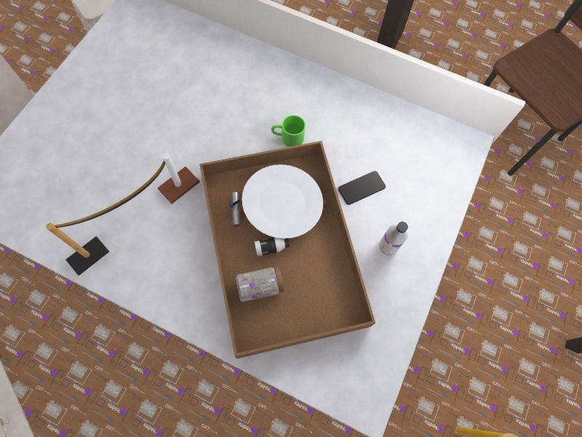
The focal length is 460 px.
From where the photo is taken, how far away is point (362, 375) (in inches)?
51.61

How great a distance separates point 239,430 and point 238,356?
2.796 feet

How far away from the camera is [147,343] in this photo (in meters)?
2.067

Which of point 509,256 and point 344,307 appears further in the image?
point 509,256

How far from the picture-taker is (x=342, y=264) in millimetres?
1426

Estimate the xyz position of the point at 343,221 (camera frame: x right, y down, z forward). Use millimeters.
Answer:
(160, 10, 1400)

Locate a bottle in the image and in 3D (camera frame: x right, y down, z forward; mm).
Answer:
(393,238), at (295, 57, 1325)

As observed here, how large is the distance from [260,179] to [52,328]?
4.280 feet

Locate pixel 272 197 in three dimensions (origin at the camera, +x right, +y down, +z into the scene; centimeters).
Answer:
(-5.9, -6.5, 145.8)

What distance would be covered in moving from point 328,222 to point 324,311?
28.3cm

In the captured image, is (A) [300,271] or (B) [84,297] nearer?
(A) [300,271]

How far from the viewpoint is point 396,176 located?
60.87 inches

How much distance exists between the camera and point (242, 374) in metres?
2.030

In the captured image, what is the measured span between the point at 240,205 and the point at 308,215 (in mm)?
226

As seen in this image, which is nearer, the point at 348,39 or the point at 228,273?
the point at 228,273

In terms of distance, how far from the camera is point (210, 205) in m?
1.474

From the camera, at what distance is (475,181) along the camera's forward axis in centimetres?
154.8

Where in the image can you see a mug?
[292, 127]

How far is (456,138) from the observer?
63.32 inches

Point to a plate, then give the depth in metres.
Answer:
[282,201], 1.458 metres
